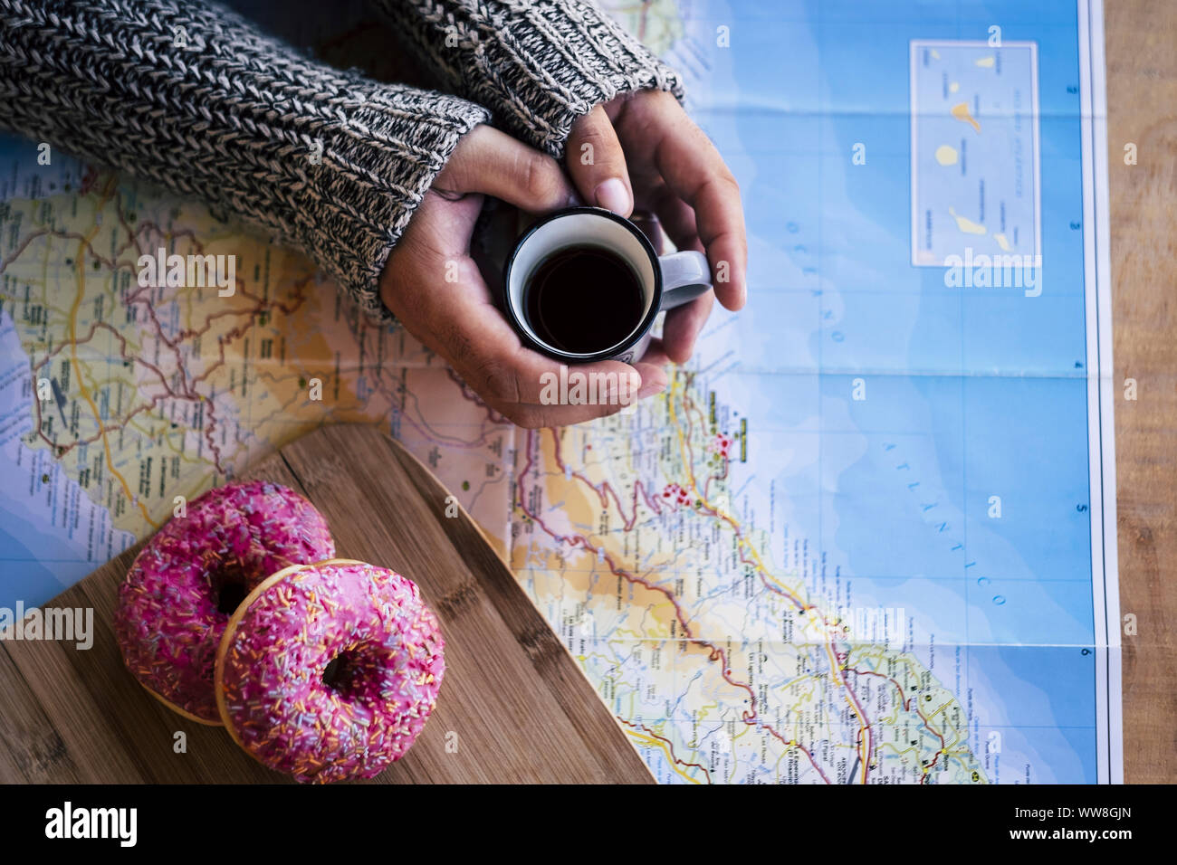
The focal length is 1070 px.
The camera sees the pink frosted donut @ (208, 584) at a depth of 419 mm.
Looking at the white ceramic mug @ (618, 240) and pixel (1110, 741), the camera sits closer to the white ceramic mug @ (618, 240).
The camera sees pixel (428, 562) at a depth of 460 mm.
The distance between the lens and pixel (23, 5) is 421 mm.
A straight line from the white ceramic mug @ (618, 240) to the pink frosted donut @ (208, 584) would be 207 mm long.
